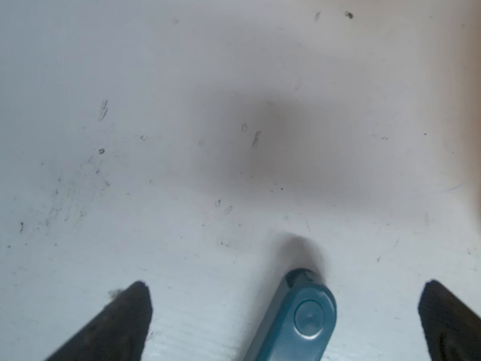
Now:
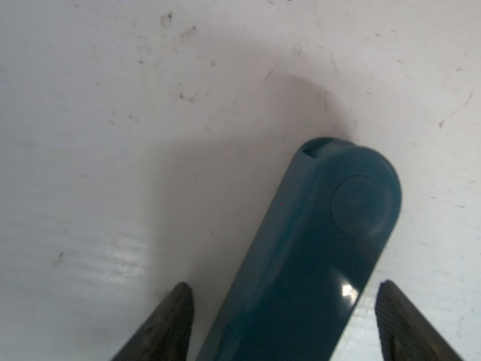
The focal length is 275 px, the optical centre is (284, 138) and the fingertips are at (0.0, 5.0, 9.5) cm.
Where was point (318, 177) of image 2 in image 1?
[289, 299]
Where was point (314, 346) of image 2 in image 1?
out of view
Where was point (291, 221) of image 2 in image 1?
[273, 324]
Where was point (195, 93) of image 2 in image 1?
[229, 241]
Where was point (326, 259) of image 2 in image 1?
[291, 349]
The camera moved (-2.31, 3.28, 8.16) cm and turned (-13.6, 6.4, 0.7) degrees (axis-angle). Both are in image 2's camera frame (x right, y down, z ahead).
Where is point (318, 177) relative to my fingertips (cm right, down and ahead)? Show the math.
In image 1: (289, 299)
Lens distortion: small
Without the rotation = (289, 299) rotated by (13.6, -6.4, -0.7) degrees = (261, 221)
Parallax in x = 261 − 318 = -57 px
Pixels from centre = 261 − 284 = -23 px
Depth = (focal length × move right − pixels from centre × move ahead) ÷ parallax = (275 × (-2.31) − (-23) × 8.16) ÷ (-57) = (-635.25 − (-187.68)) ÷ (-57) = -447.57 ÷ (-57) = 7.9 cm
Right of the camera = (x − centre x) × depth ÷ focal length = (318 − 284) × 7.9 ÷ 275 = 1.0 cm
Down from the camera = (y − centre y) × depth ÷ focal length = (177 − 138) × 7.9 ÷ 275 = 1.1 cm
Offset = (right, down, depth) − fingertips = (1.0, 1.1, 7.9) − (0.0, 5.0, 9.5) = (1.0, -3.9, -1.6) cm
Between the fingers? no
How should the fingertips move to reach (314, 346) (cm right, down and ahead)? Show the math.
In image 1: out of view, so can't triangulate
Estimated depth ≈ 7.9 cm
Right of the camera ≈ 0.9 cm
Down from the camera ≈ 5.6 cm
Offset = (right, down, depth) − fingertips = (0.9, 5.6, 7.9) − (0.0, 5.0, 9.5) = (0.9, 0.6, -1.6) cm
Between the fingers? yes
